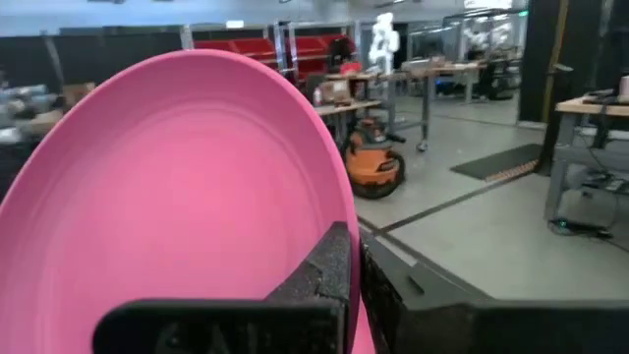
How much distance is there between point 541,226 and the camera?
2093 millimetres

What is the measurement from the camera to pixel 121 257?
0.474 ft

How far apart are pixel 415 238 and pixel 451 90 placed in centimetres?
463.1

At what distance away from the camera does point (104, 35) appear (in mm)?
3201

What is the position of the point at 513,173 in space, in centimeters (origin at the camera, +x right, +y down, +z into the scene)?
(179.0, -5.0, 284.8)

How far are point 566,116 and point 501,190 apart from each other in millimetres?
814

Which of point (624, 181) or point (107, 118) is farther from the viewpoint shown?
point (624, 181)

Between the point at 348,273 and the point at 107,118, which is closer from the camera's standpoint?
the point at 348,273

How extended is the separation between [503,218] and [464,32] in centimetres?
417.3

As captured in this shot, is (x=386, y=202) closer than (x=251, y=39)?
Yes

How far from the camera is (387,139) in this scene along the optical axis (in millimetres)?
2924

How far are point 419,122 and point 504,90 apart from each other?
2.793 meters

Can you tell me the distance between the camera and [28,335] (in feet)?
0.451

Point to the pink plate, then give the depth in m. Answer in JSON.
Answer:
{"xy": [178, 198], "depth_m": 0.148}

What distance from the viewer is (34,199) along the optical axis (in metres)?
0.151

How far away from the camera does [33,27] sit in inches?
125.34

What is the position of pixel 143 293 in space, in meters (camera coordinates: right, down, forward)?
(-0.075, 0.050, 0.137)

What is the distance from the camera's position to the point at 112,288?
0.141 m
